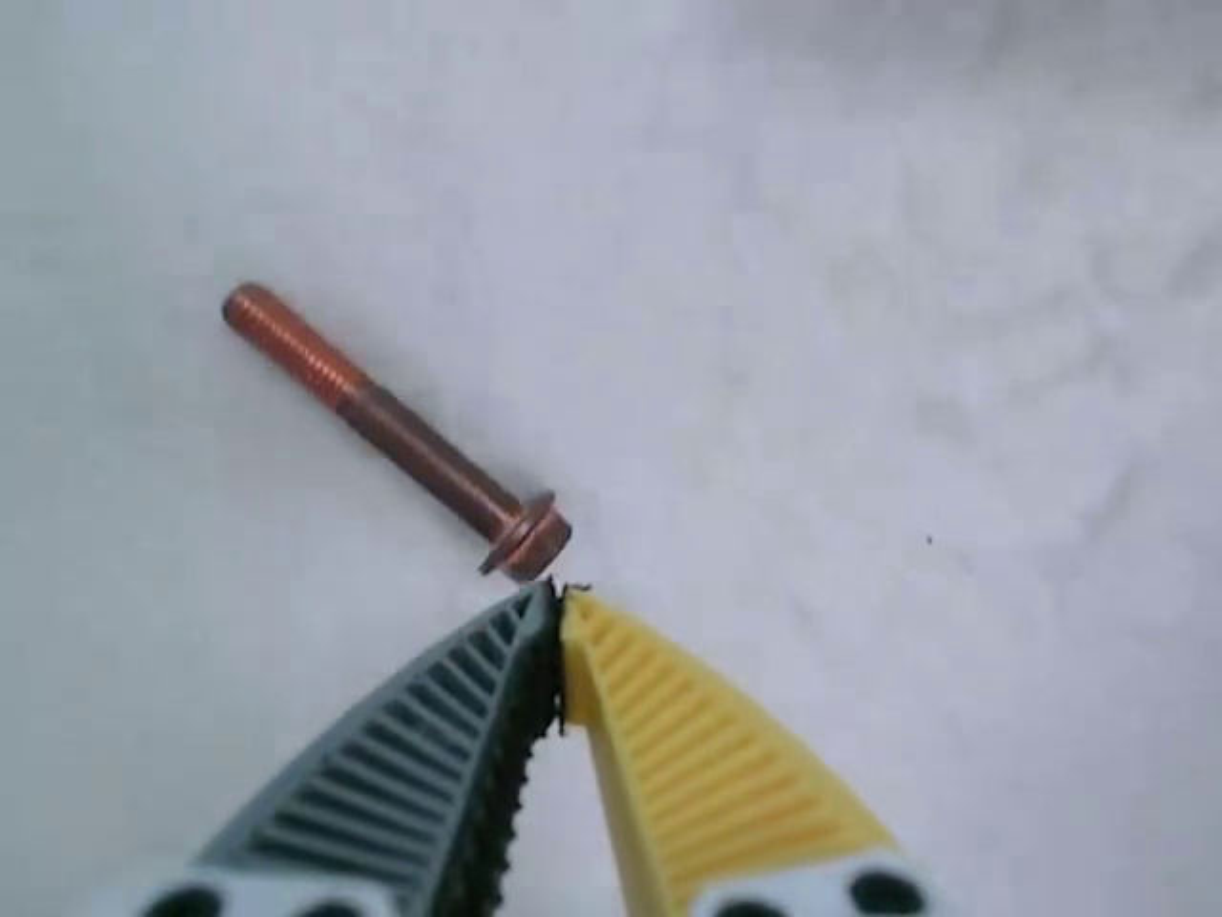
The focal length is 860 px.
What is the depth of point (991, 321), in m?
0.16
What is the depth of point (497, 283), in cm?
15.8
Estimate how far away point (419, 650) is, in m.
0.18
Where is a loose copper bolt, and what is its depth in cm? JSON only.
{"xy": [390, 430], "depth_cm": 15.9}
